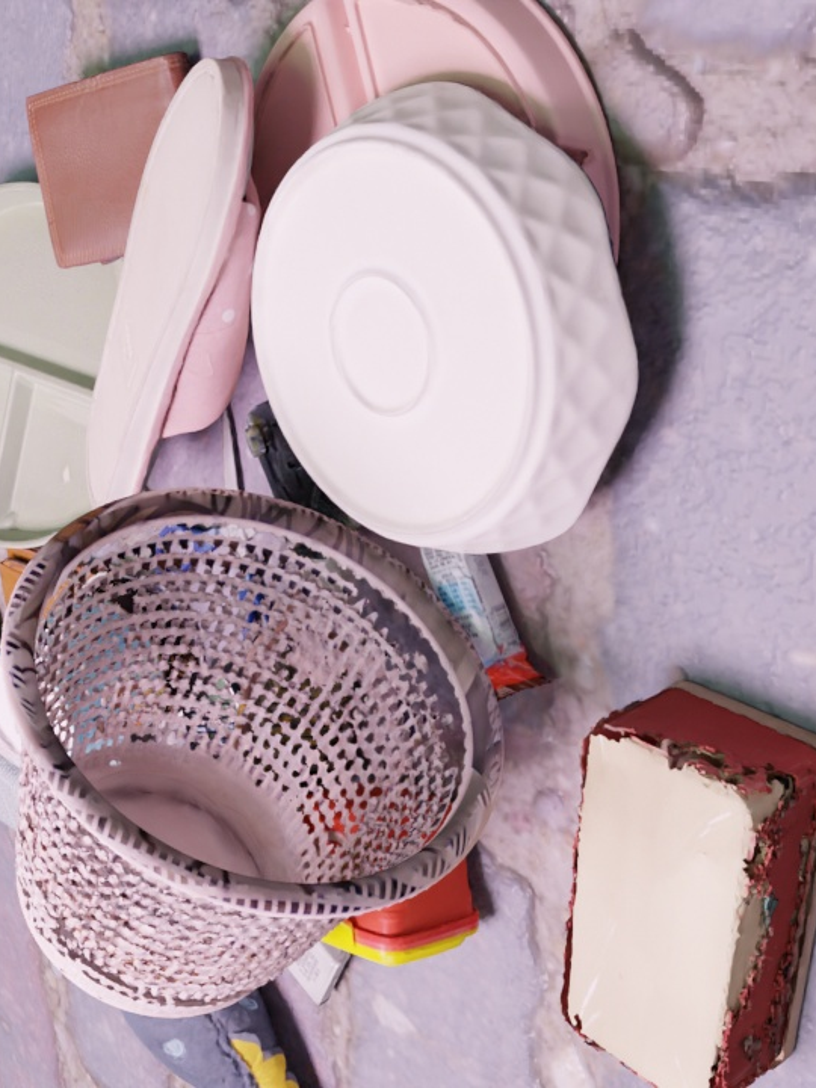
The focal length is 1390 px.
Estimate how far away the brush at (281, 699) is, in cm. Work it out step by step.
Edges: (292, 598), (289, 809)
Real size parallel to the image plane ≈ 12.1 cm
Size in pixels = √((292 − 289)² + (809 − 598)²) = 211 px
Distance from the camera = focal length × real size / size in pixels = 1390 × 12.1 / 211 = 79.7 cm
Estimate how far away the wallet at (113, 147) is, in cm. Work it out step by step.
Edges: (108, 71), (108, 263)
Real size parallel to the image plane ≈ 10.8 cm
Size in pixels = 263 − 71 = 192 px
Distance from the camera = focal length × real size / size in pixels = 1390 × 10.8 / 192 = 78.2 cm
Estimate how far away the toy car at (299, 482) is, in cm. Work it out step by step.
Edges: (263, 401), (357, 530)
Real size parallel to the image plane ≈ 8.5 cm
Size in pixels = √((357 − 263)² + (530 − 401)²) = 160 px
Distance from the camera = focal length × real size / size in pixels = 1390 × 8.5 / 160 = 73.8 cm
